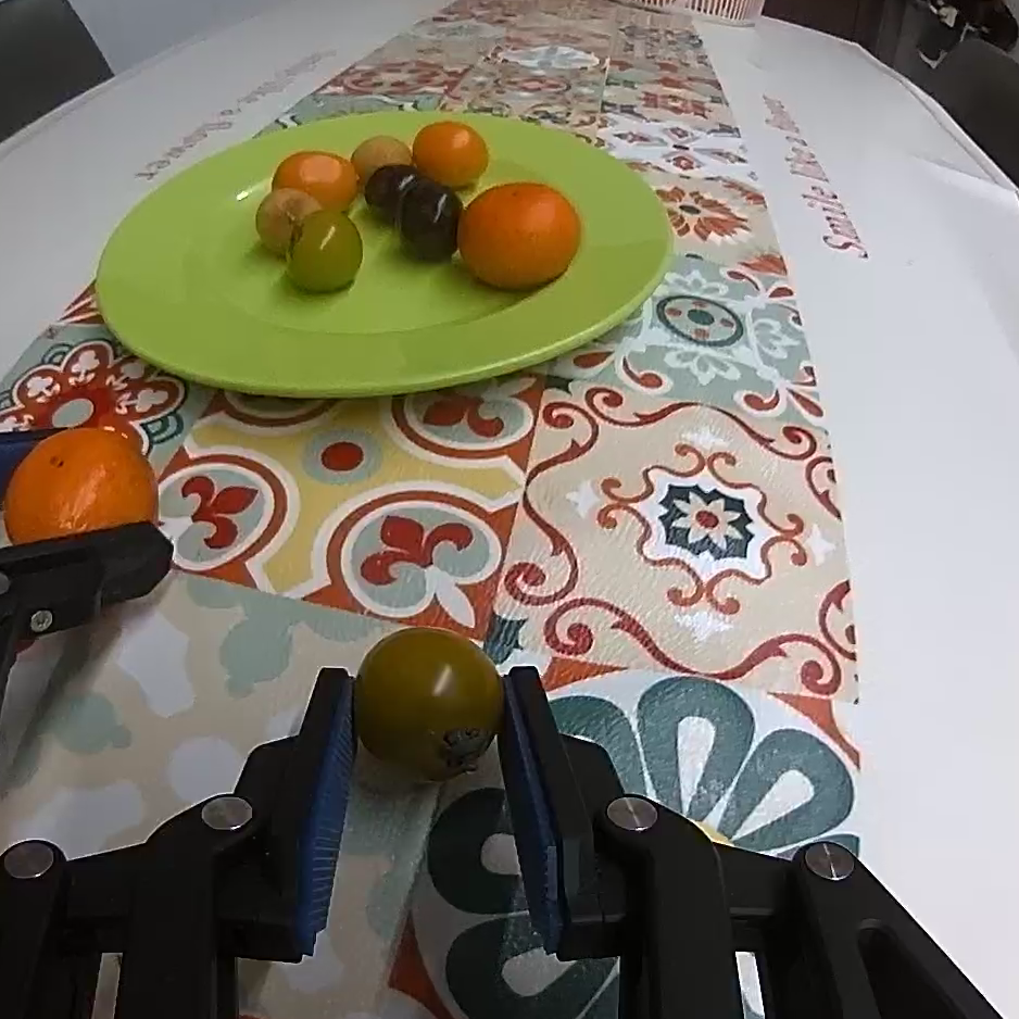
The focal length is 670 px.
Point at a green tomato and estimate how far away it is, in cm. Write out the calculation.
Position in the image: (428, 703)
Edges: (396, 766), (460, 636)
Size in the image = sqrt((460 - 396)^2 + (766 - 636)^2) = 145 px
Real size: about 2.5 cm
Distance from the camera = focal length * real size / size in the image = 670 * 2.5 / 145 = 11.6 cm
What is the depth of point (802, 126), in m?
0.37
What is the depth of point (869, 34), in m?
1.39
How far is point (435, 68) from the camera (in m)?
0.43
